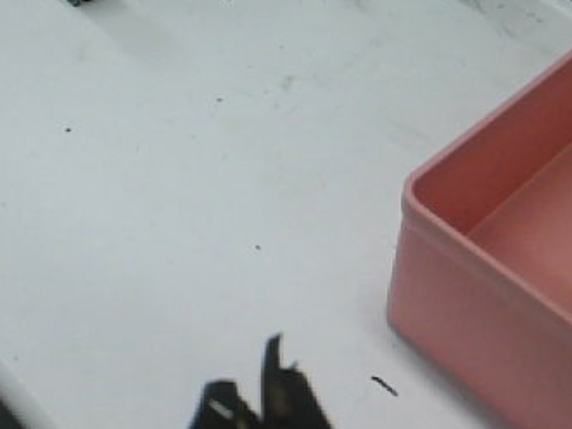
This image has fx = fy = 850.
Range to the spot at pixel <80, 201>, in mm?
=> 477 millimetres
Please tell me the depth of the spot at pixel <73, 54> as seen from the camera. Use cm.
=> 54.8 centimetres
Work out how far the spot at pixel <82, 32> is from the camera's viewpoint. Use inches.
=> 22.1 inches
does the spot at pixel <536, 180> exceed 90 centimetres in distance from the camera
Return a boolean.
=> false
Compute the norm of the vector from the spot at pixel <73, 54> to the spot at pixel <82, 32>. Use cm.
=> 2.2 centimetres
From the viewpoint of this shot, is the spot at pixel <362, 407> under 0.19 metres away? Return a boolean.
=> false
